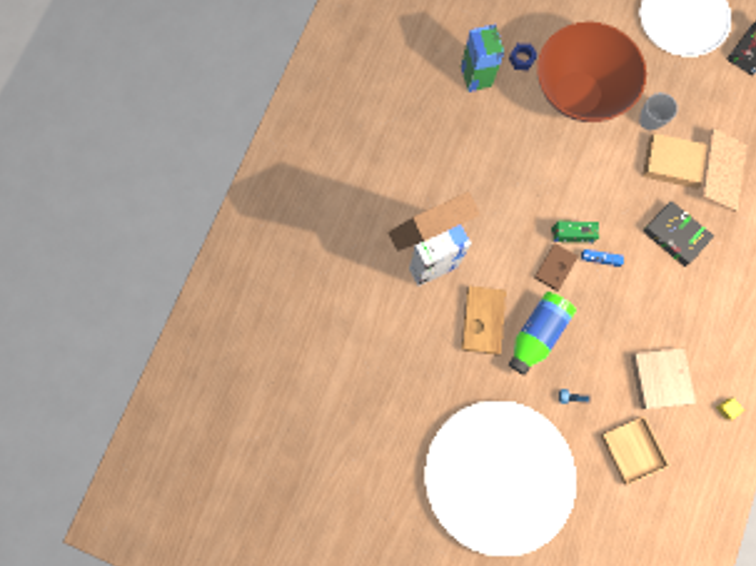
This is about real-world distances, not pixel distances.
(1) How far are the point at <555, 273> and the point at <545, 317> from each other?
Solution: Approximately 9.0 cm.
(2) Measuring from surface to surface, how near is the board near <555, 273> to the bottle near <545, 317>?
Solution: Approximately 1.8 cm.
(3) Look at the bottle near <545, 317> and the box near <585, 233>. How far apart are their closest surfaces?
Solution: Approximately 8.8 cm.
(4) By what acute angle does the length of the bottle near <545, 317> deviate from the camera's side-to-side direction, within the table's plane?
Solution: Approximately 56°.
